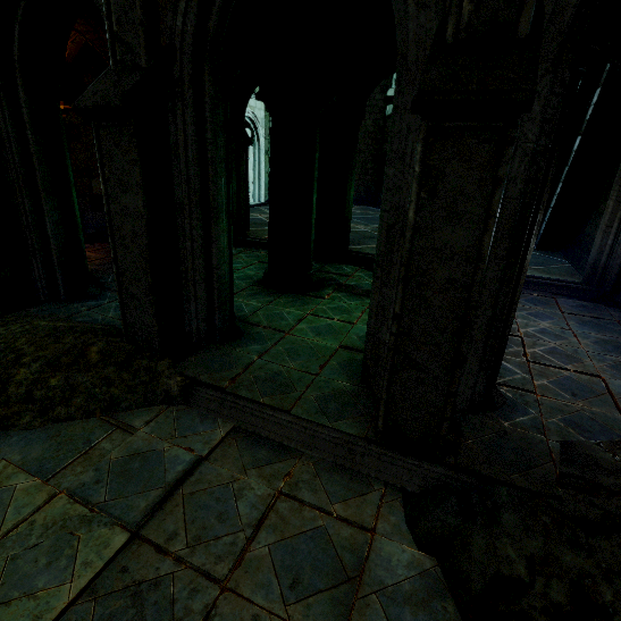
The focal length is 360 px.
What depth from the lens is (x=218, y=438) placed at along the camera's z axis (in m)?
3.60

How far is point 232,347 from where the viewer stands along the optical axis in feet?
16.1

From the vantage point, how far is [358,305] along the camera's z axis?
6.49 meters

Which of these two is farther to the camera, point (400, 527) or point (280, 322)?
point (280, 322)

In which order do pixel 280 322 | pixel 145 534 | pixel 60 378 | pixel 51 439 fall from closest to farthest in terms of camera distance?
pixel 145 534
pixel 51 439
pixel 60 378
pixel 280 322

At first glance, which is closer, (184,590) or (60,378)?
(184,590)

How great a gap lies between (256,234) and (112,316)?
20.3 feet

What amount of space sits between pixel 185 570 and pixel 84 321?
4.19 meters

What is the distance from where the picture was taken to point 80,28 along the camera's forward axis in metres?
6.44

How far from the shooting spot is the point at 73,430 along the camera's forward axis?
3.57m

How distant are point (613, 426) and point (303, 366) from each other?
331 centimetres

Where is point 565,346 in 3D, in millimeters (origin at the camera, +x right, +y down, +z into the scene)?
(3682, 517, 5446)

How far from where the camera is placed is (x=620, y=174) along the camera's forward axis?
6934 mm

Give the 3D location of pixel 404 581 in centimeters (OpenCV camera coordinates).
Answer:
(62, 183, 255)

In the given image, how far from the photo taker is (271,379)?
4.29m

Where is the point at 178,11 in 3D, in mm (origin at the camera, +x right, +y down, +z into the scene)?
(-1300, -2924, 3407)

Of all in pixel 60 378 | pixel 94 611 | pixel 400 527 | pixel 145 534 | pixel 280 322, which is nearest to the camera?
pixel 94 611

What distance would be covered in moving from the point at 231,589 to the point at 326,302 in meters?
4.64

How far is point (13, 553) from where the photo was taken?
2.48 m

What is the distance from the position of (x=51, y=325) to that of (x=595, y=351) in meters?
7.65

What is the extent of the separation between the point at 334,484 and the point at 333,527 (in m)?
0.38

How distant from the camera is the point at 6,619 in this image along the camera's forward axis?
215cm
